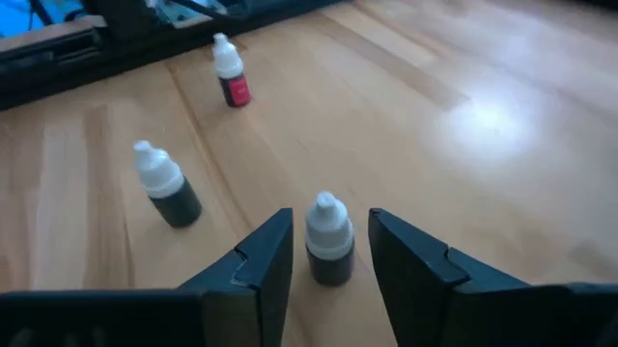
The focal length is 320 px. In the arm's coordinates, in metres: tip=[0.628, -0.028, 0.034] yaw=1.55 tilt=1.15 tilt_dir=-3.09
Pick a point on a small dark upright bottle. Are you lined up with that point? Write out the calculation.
Small dark upright bottle: pixel (330, 239)
Where the gripper would land if lowered straight down: (338, 226)
Gap right in the image ≈ -0.003 m
Gap up in the image ≈ -0.004 m
Image right, in the arm's axes = (cos(yaw), sin(yaw)) = (cos(1.55), sin(1.55)) = (0.021, 1.000)
Image up, in the arm's axes = (-sin(yaw), cos(yaw)) = (-1.000, 0.021)
Move = gap right × image right + gap up × image up = -0.003 × (0.021, 1.000) + (-0.004) × (-1.000, 0.021) = (0.004, -0.003) m
Target = tip + move = (0.628, -0.028) + (0.004, -0.003) = (0.632, -0.031) m
Length of the move = √(0.004² + (-0.003)²) = 0.005 m
Lined up (within 0.02 m)? 0.005 < 0.02, so yes
